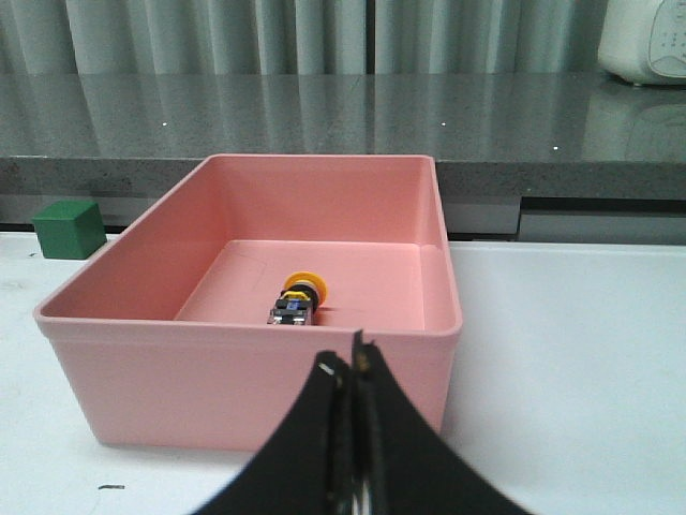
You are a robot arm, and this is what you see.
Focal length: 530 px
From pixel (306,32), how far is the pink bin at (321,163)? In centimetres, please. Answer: 67.2
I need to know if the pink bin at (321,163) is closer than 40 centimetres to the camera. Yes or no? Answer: No.
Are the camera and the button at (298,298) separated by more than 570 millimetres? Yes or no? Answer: No.
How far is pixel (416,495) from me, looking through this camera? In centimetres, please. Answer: 6.3
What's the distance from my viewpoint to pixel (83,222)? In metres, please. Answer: 0.573
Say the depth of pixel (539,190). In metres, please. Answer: 0.561
